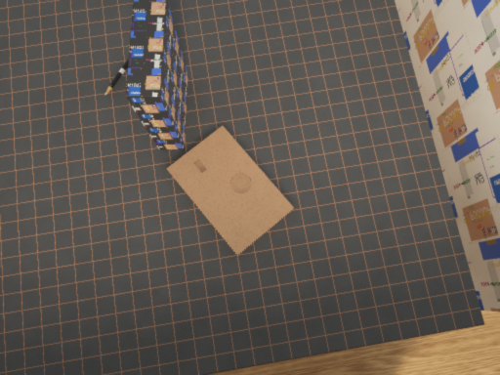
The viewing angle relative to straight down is 13 degrees.
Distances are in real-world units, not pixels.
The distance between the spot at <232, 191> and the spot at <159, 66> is 10.3 inches.
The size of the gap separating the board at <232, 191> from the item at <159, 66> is 0.4 inches.
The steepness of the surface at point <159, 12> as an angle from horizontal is 1 degree.
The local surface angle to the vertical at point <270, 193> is 90 degrees.
